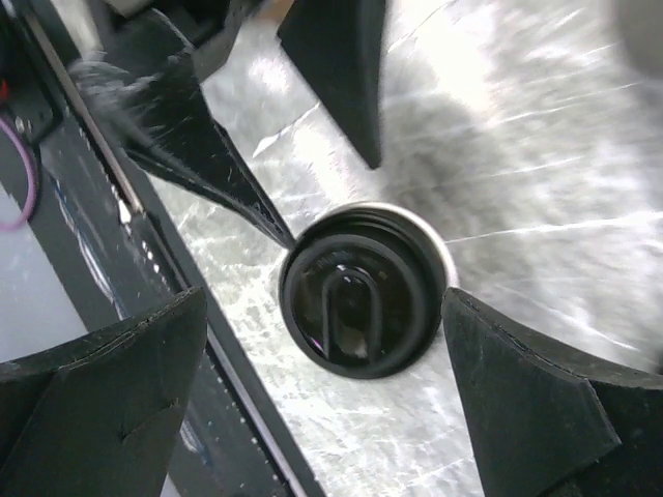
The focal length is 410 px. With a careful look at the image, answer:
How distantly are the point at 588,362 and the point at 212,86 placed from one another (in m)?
0.336

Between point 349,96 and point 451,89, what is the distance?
0.127 meters

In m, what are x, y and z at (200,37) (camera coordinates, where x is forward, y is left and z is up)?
(0.132, 0.045, 0.068)

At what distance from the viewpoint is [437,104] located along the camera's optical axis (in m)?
0.279

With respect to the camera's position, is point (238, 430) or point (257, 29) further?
point (238, 430)

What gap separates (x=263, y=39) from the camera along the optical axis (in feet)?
1.033

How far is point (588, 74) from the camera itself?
0.812 feet

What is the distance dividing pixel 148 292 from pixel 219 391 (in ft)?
0.375

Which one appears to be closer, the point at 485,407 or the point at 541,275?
the point at 485,407

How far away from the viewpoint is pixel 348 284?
19.7 centimetres

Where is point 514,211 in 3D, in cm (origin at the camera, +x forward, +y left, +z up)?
(27.1, -11.7, 2.3)

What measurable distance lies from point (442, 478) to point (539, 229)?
0.664ft

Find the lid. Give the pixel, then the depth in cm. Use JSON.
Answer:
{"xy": [363, 290], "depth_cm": 19.4}

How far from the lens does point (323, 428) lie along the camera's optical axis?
0.341m

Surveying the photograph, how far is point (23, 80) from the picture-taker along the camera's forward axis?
0.392 m

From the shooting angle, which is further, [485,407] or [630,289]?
[630,289]

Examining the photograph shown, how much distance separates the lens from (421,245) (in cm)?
19.2

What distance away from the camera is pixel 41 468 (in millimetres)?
70
